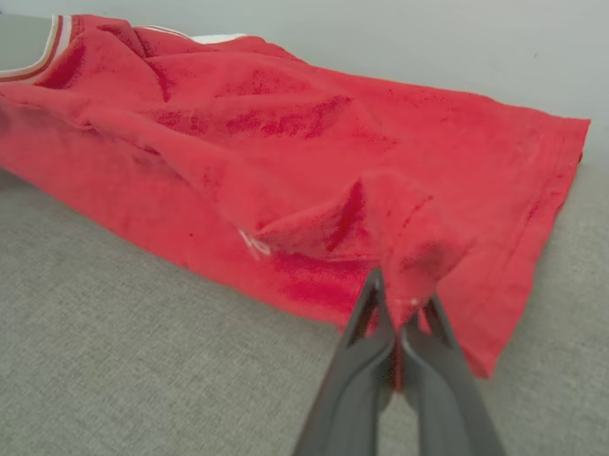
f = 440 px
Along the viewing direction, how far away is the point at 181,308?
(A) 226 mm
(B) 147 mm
A
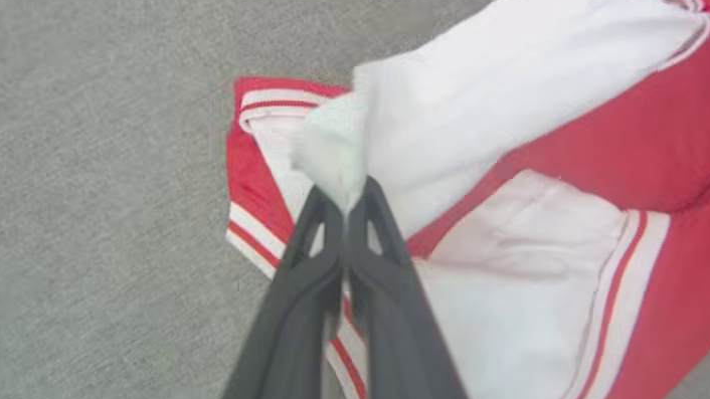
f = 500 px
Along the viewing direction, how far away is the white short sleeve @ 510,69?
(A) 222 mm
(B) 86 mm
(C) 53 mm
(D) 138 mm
D
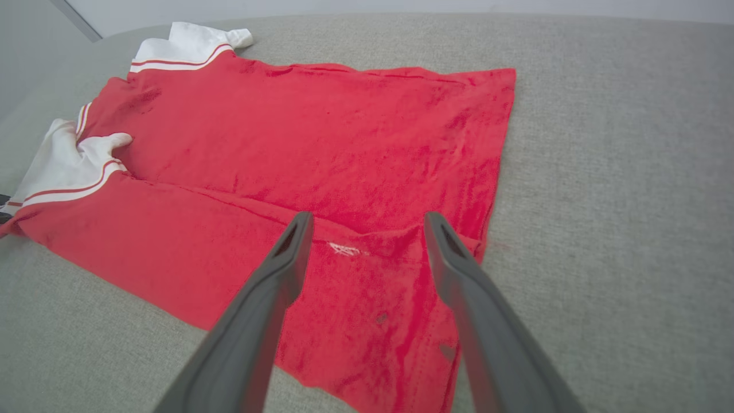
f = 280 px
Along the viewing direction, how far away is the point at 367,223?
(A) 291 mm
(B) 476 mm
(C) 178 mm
C
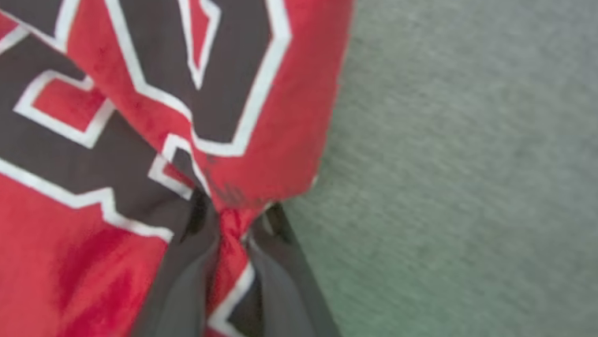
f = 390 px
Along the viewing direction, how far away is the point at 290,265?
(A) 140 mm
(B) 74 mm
B
